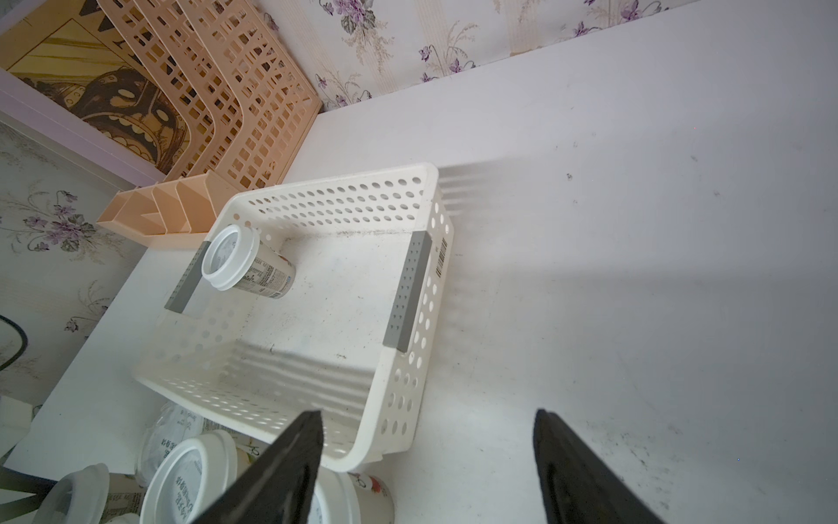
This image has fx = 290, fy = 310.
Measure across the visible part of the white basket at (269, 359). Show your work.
True size ~ 21.9 cm
Opposite edges: (259, 439), (369, 172)
Size in the image = sqrt((369 - 259)**2 + (439 - 172)**2) = 289 px
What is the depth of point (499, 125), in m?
0.358
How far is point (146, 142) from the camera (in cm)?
49.7
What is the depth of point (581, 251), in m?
0.246
